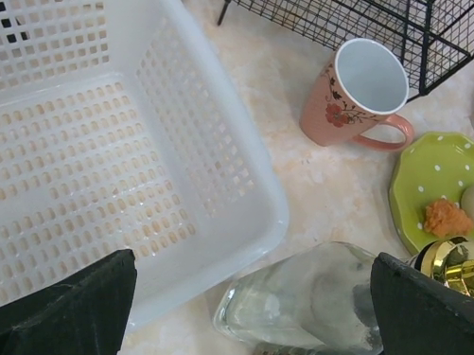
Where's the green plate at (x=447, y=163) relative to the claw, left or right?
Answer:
right
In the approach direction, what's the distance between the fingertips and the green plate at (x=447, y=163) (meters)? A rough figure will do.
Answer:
approx. 0.29 meters
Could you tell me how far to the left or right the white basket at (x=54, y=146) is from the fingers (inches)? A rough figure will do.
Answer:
7 inches to the left
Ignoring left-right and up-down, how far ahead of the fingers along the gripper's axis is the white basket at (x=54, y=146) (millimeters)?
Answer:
approx. 197 millimeters
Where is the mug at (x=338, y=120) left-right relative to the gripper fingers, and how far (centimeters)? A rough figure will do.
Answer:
9 centimeters to the right
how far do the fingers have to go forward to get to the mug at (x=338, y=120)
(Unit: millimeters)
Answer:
approx. 242 millimeters
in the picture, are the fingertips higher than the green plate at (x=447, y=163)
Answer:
no
